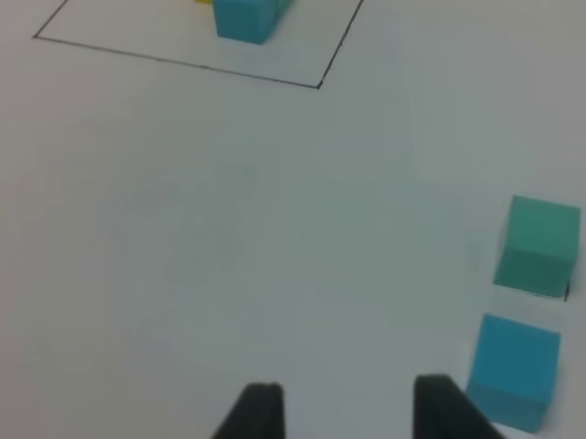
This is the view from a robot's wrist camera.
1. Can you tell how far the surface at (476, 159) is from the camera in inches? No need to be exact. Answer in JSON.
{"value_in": 19}
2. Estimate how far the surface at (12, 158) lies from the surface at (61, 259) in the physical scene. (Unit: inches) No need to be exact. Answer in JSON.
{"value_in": 4}
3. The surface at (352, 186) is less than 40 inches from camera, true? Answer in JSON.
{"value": true}
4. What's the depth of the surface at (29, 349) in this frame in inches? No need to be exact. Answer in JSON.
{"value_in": 15}
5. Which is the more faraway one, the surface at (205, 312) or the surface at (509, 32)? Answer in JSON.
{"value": "surface at (509, 32)"}
